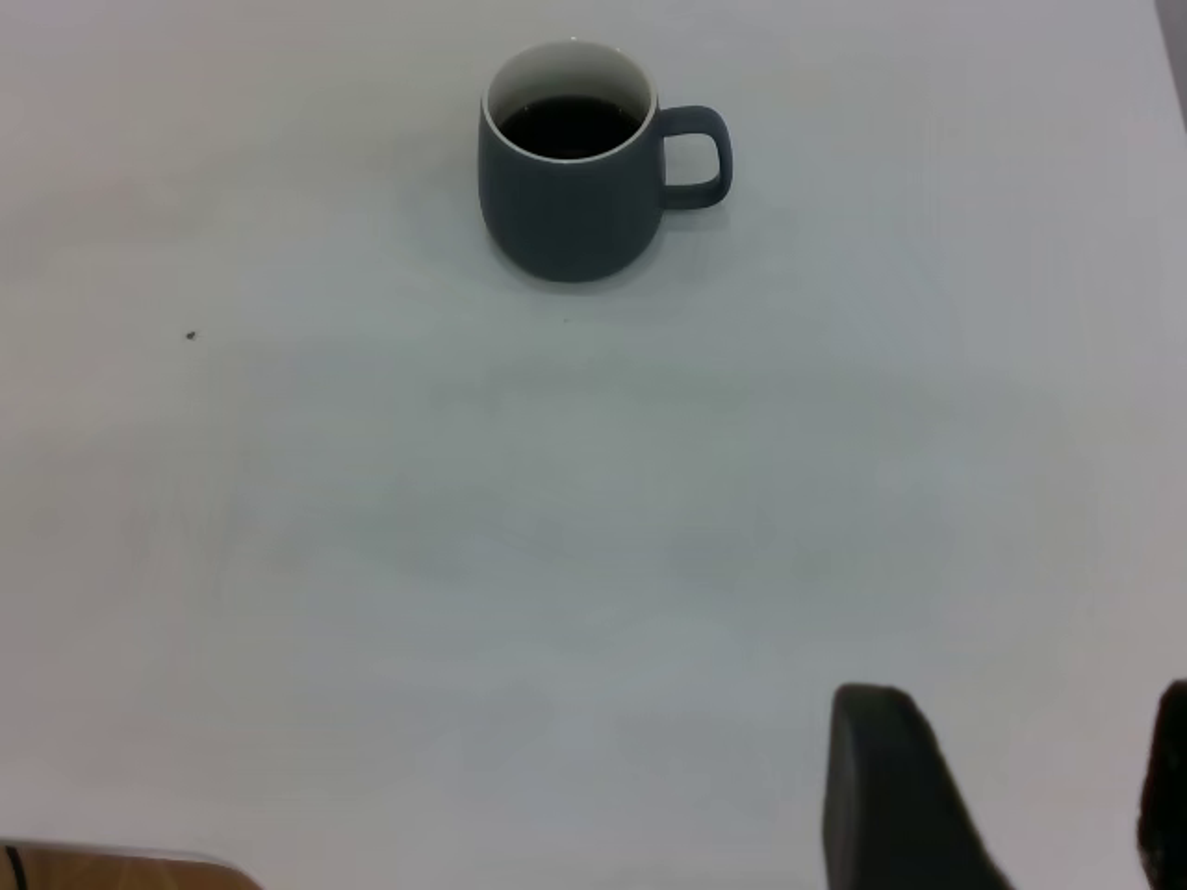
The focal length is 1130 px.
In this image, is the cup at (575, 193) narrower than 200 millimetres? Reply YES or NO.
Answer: YES.
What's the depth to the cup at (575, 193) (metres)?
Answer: About 0.521 metres.
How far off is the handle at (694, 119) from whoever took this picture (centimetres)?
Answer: 55.5 centimetres, roughly.
